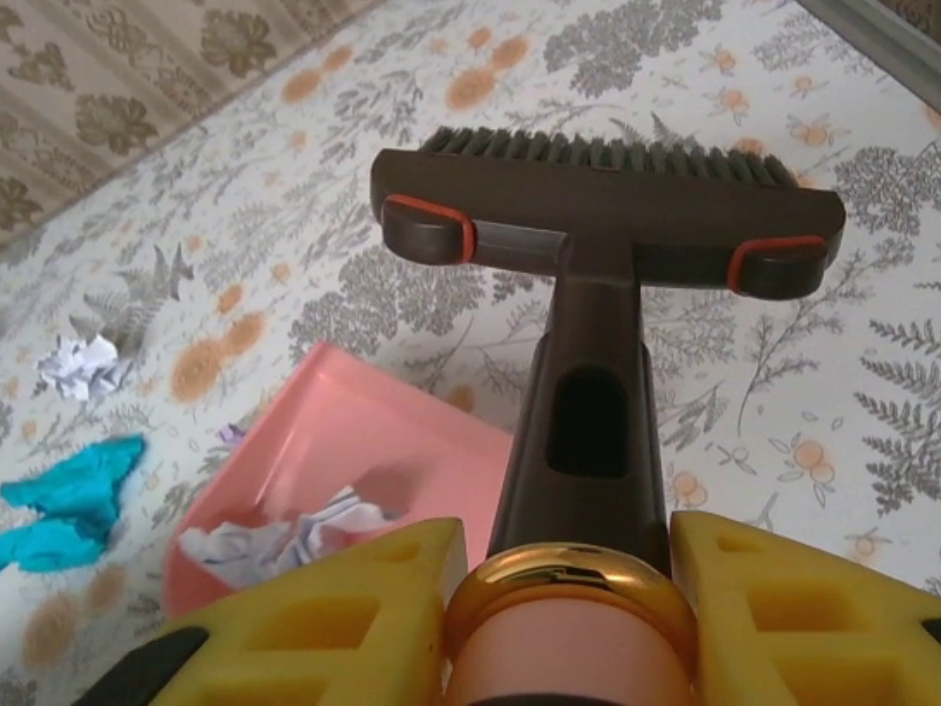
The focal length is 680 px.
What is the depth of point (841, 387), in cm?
31.3
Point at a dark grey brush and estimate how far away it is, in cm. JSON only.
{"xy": [541, 149], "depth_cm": 22.9}
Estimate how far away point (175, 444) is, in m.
0.441
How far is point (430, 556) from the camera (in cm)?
7.9
